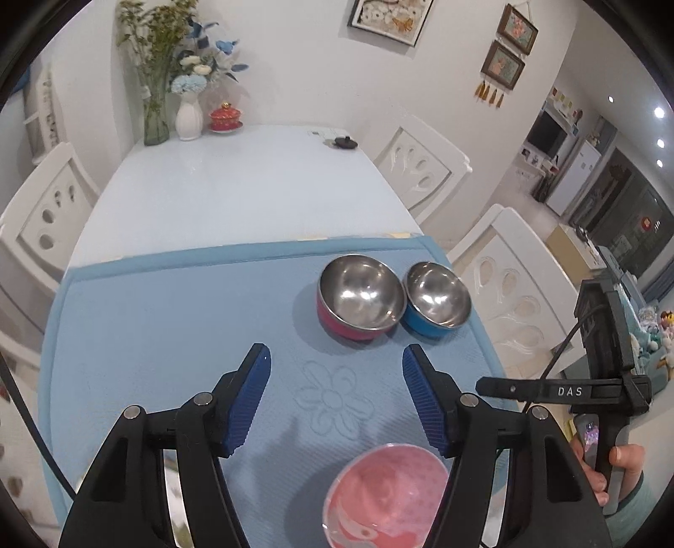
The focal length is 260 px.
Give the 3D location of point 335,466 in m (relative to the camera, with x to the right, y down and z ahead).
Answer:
(0.002, 0.213, 0.242)

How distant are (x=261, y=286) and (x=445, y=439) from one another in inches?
13.21

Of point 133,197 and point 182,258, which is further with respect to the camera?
point 133,197

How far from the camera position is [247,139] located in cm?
67.4

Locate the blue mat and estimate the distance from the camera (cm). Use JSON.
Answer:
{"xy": [169, 329], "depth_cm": 29.0}

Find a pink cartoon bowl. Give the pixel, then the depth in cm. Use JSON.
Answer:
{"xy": [386, 493], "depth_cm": 22.4}

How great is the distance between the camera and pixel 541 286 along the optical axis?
0.382 meters

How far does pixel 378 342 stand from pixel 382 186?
0.453 m

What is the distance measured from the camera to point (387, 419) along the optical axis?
28.9 centimetres

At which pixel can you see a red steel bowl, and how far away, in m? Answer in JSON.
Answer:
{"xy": [358, 297], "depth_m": 0.365}

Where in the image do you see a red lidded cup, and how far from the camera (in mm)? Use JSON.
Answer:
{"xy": [226, 116], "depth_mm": 622}

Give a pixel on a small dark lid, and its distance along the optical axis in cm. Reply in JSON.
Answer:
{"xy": [343, 143], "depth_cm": 74.6}

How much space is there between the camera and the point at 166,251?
0.373 metres

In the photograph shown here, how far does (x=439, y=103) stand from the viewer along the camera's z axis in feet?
2.749

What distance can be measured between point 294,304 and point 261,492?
254 mm

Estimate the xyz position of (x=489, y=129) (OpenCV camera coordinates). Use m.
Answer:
(0.793, -0.774, 0.978)

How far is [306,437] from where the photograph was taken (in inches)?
10.14

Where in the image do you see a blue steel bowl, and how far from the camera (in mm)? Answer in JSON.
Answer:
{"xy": [438, 299], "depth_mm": 388}

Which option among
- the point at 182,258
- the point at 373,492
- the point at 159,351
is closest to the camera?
the point at 373,492

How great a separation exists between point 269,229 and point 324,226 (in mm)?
108

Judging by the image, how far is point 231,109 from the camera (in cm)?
63.4

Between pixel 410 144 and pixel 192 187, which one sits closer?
pixel 192 187

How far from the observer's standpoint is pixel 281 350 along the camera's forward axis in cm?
31.6
